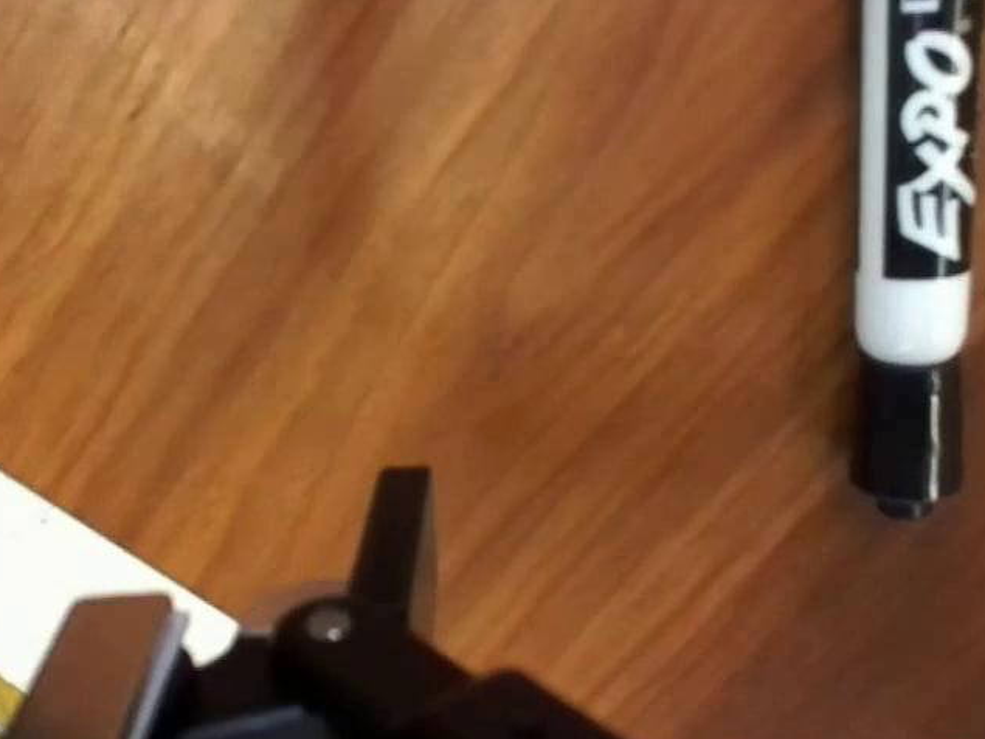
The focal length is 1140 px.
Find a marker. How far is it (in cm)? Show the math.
Position in the image: (915, 168)
Edges: (856, 160), (972, 165)
Size in the image = √((972 − 856)² + (165 − 160)²) = 116 px
Real size ≈ 1.7 cm
Distance from the camera = focal length × real size ÷ size in the image = 1140 × 1.7 ÷ 116 = 16.7 cm
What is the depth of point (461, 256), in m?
0.20
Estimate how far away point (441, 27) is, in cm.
18.3
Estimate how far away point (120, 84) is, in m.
0.19
